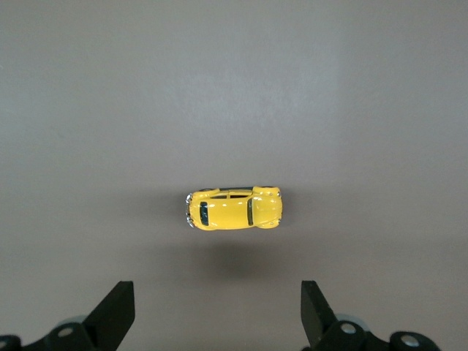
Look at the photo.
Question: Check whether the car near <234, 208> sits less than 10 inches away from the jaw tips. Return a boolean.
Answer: True

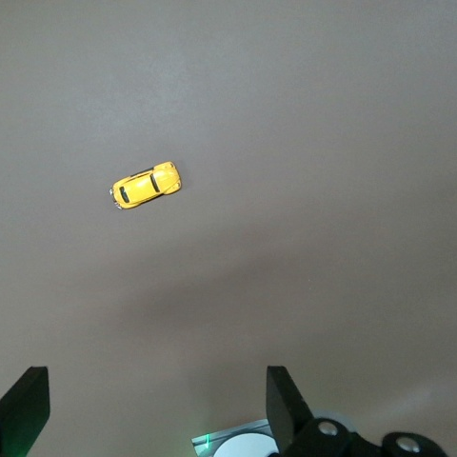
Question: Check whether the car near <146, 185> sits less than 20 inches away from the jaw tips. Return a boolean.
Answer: True

